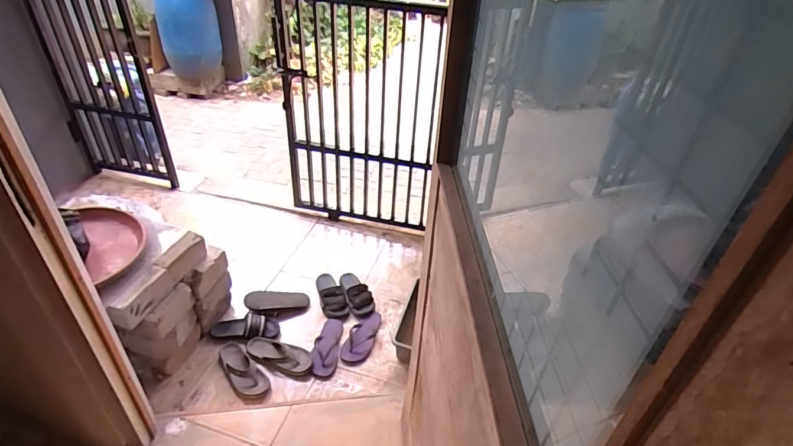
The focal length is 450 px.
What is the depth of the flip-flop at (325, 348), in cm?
179.2
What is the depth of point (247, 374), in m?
1.652
